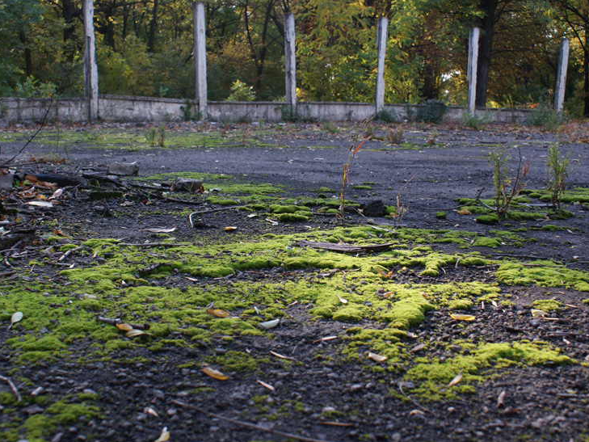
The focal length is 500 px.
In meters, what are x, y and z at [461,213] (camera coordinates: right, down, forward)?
(1.25, -0.05, 3.73)

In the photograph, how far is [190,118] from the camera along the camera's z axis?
13.2 meters

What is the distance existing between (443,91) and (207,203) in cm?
2463

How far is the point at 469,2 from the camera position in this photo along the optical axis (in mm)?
18713

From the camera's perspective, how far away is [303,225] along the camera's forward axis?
3330 millimetres

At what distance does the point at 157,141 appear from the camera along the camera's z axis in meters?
8.51

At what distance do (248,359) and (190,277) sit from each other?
0.81m

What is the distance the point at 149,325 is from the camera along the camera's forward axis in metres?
1.79

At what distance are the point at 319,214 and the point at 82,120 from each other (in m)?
10.4

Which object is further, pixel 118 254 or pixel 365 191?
pixel 365 191

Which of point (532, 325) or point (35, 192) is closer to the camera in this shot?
point (532, 325)

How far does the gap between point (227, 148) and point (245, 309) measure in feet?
21.6

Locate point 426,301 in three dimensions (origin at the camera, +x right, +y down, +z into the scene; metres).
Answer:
(0.54, 0.33, 2.05)

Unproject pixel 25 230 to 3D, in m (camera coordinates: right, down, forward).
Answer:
(-1.45, 0.05, 2.74)

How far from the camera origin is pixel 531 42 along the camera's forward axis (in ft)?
75.9

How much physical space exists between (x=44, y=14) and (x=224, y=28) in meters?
12.4

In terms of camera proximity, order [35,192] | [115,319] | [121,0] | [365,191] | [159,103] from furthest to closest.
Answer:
[121,0]
[159,103]
[365,191]
[35,192]
[115,319]

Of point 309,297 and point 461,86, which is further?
point 461,86

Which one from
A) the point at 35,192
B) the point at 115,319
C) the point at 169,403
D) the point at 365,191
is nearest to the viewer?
the point at 169,403

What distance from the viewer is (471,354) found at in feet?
5.44

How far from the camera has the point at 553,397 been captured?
4.60ft

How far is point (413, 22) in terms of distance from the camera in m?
18.9

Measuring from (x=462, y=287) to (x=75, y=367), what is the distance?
5.24 ft
